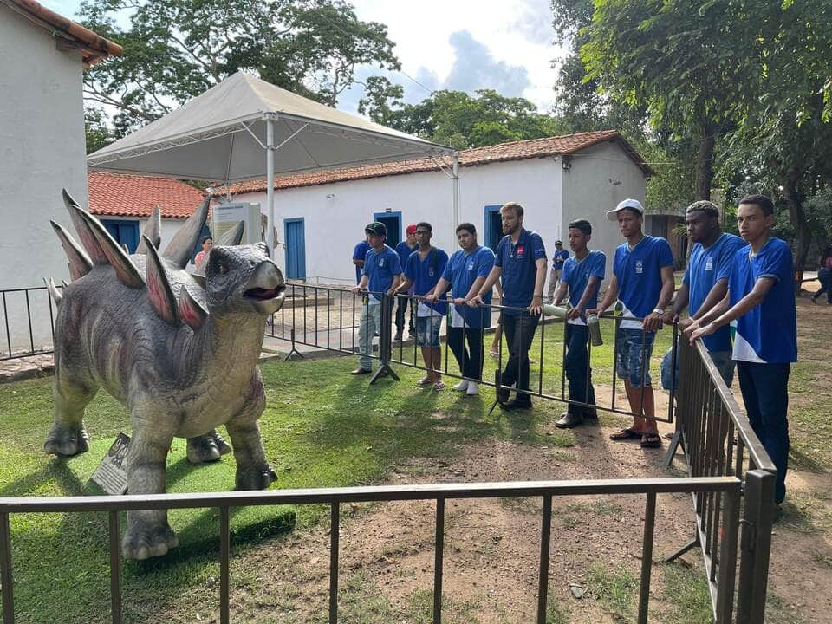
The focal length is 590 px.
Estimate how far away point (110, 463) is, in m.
3.318
